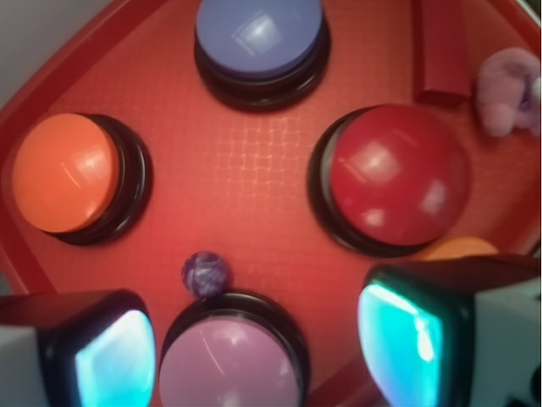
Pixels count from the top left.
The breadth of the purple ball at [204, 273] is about 2.4cm.
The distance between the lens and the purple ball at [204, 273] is 14.5cm.
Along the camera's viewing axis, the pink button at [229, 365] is 13.2cm out.
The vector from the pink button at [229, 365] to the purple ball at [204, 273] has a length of 4.6cm.
